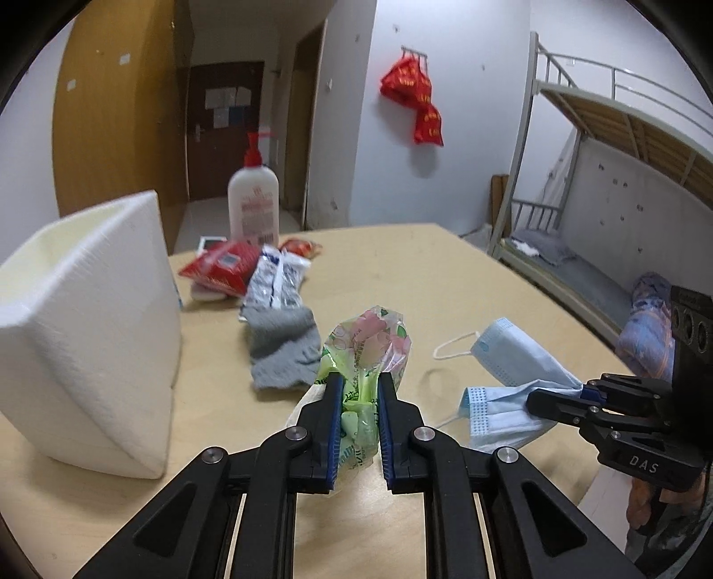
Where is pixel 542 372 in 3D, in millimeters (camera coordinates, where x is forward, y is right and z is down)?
(153, 126, 42)

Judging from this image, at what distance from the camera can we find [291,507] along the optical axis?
0.056 meters

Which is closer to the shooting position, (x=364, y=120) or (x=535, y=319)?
(x=535, y=319)

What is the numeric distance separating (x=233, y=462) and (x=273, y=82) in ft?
13.805

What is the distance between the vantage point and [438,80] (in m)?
1.276

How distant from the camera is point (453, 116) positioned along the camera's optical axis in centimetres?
149.3

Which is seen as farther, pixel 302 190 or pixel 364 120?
pixel 302 190

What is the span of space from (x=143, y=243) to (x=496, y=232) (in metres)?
1.668

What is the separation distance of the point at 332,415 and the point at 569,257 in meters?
2.057

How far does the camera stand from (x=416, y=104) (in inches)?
50.37

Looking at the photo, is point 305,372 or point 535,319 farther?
point 535,319

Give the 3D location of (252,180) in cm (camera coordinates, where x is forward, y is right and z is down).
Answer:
(34.2, -15.2, -18.6)

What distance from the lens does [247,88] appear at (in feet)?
8.389

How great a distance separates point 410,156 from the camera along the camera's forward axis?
1.572 metres

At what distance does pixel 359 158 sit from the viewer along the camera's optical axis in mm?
1447

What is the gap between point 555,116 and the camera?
54.87 inches

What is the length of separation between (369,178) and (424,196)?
48.3 centimetres

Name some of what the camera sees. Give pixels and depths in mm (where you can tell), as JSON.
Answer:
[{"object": "table", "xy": [468, 276], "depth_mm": 451}, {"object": "silver pouch", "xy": [280, 278], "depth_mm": 330}, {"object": "white box", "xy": [89, 321]}, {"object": "green pack", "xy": [366, 351], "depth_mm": 124}, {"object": "pump bottle", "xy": [252, 200], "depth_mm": 359}, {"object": "grey sock", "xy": [285, 348], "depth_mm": 256}]
